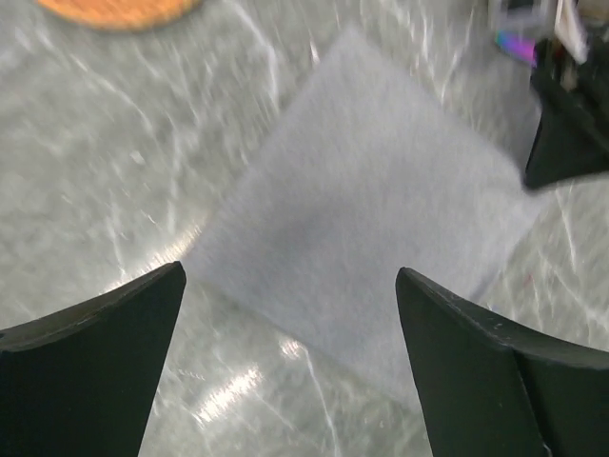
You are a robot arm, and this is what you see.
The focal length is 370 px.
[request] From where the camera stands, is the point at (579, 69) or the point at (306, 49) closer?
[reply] The point at (579, 69)
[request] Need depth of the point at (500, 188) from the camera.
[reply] ~35.6 cm
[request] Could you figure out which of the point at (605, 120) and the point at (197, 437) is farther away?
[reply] The point at (197, 437)
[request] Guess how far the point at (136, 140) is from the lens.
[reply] ~30.4 cm
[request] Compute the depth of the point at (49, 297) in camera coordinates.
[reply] ~28.9 cm
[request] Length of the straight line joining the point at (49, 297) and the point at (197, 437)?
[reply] ~16.4 cm
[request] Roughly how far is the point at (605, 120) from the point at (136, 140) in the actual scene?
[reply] ~35.4 cm
